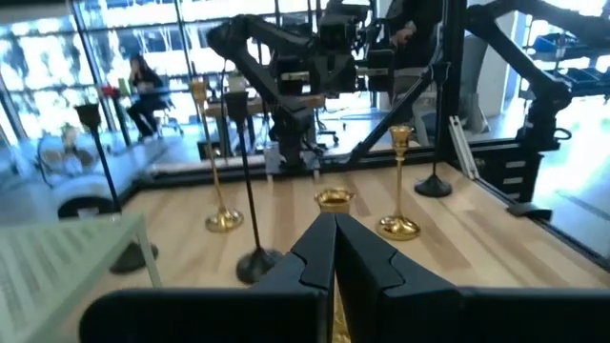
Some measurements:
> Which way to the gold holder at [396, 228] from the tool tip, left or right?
right
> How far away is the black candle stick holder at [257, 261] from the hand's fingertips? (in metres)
approximately 0.337 m
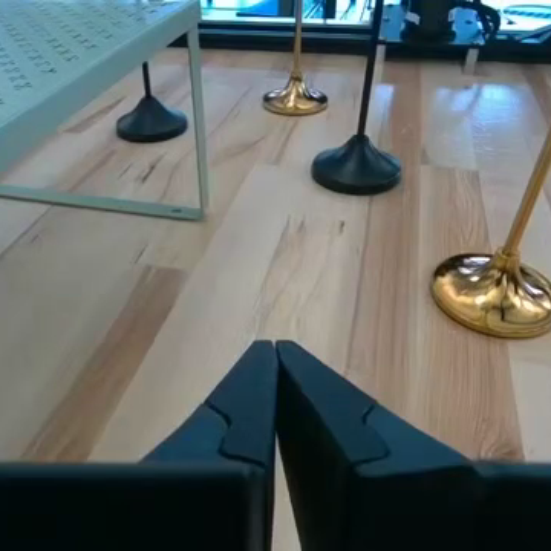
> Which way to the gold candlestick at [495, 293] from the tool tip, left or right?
right
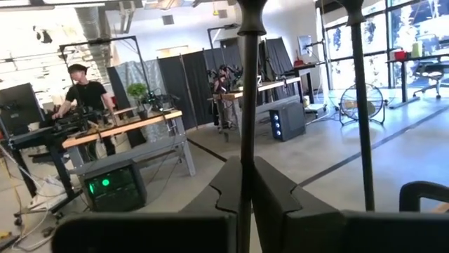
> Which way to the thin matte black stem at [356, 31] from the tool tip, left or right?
right
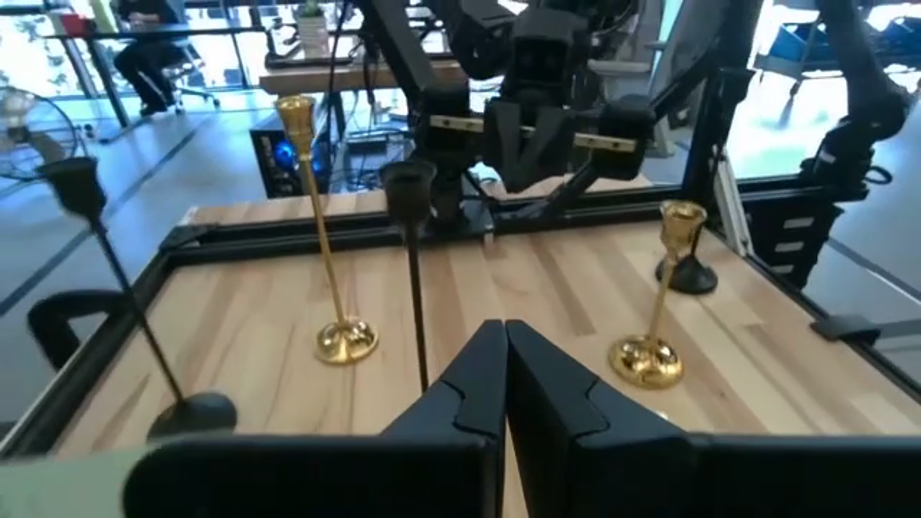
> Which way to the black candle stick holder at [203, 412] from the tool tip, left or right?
left
